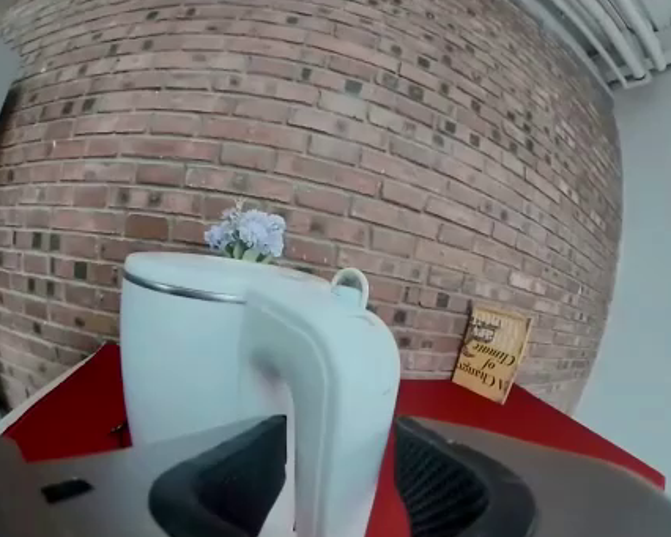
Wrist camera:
**Distance of the spot at x=194, y=101 from the lens?
Options: 1608 millimetres | 444 millimetres | 845 millimetres | 233 millimetres**
444 millimetres

**Depth estimate for the spot at x=352, y=227, please.
Options: 537 millimetres | 937 millimetres**
537 millimetres

**Which is closer to the camera if you compare the spot at x=289, y=241 and the spot at x=526, y=208?
Options: the spot at x=526, y=208 | the spot at x=289, y=241**
the spot at x=289, y=241

**At what distance from the camera does the spot at x=520, y=263 appear?
Options: 472 millimetres | 662 millimetres**
662 millimetres

**Which is the closer of the two, the spot at x=177, y=175 or the spot at x=504, y=277?
Options: the spot at x=504, y=277 | the spot at x=177, y=175**
the spot at x=177, y=175

**What is the direct line distance between the spot at x=352, y=227 and the spot at x=289, y=241?
Options: 144 millimetres | 306 millimetres**
144 millimetres

